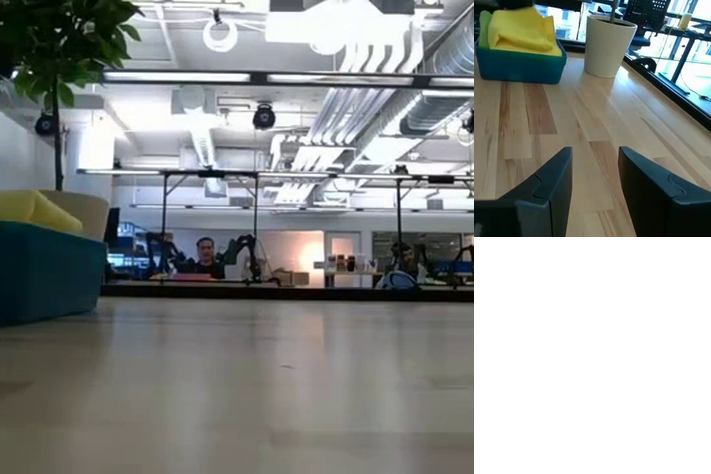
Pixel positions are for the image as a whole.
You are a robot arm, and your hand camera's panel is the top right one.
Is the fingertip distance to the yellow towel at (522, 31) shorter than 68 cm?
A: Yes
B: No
A

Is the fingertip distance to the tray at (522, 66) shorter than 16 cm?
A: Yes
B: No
B

